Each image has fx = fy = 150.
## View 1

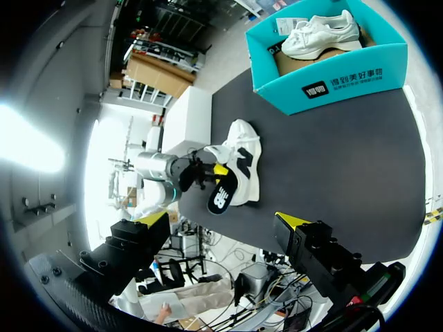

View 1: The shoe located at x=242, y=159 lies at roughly 0.436 m from the camera.
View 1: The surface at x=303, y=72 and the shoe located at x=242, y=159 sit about 0.295 m from each other.
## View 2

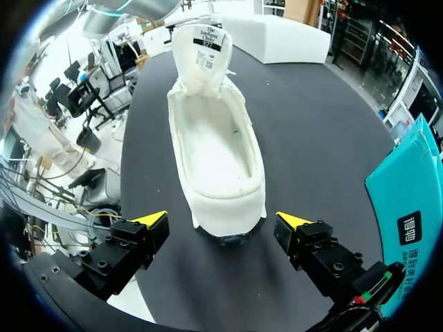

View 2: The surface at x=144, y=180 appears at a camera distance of 0.211 m.
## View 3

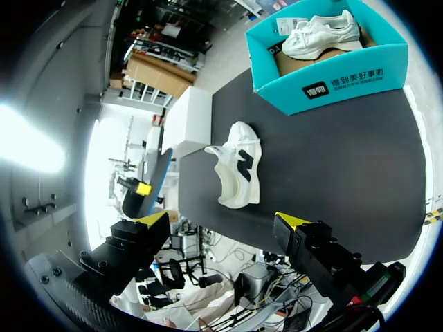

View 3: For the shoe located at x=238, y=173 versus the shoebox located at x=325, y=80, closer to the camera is the shoebox.
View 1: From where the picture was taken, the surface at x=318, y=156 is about 0.309 m away.
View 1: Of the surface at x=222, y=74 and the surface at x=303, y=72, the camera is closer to the surface at x=303, y=72.
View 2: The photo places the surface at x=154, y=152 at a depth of 0.234 m.
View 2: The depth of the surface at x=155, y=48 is 2.350 m.
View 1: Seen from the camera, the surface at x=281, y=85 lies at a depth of 0.259 m.
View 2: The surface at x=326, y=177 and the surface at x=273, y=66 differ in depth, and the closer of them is the surface at x=326, y=177.
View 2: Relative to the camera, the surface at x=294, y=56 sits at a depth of 0.346 m.
